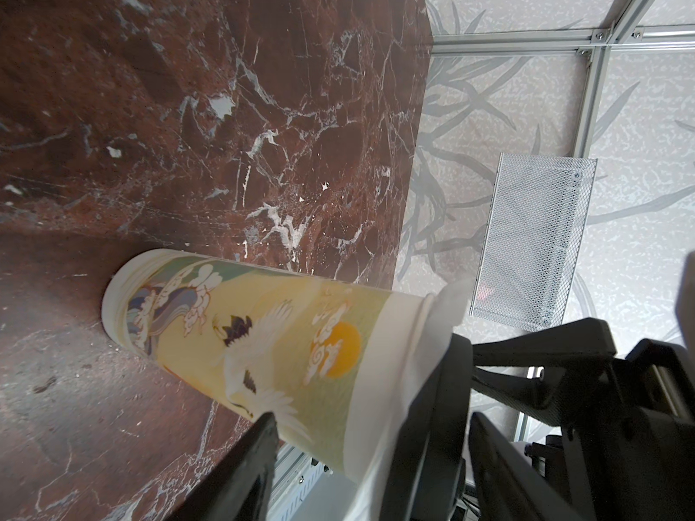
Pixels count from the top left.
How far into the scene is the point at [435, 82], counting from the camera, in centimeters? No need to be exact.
about 75 centimeters

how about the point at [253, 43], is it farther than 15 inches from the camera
no

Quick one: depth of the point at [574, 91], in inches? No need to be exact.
about 25 inches

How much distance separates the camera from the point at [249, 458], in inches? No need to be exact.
about 3 inches

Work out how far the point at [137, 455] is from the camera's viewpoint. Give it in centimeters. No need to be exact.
about 21 centimeters

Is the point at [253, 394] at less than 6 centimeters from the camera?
no

